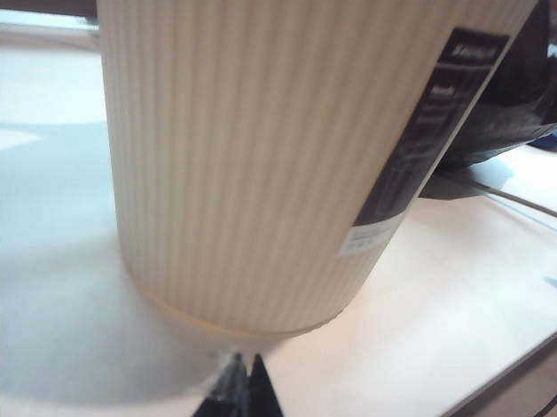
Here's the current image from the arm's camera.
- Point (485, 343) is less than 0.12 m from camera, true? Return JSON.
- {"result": false}
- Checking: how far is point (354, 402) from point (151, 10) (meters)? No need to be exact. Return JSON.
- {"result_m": 0.22}
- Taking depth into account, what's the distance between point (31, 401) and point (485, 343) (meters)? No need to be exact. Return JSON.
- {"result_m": 0.29}
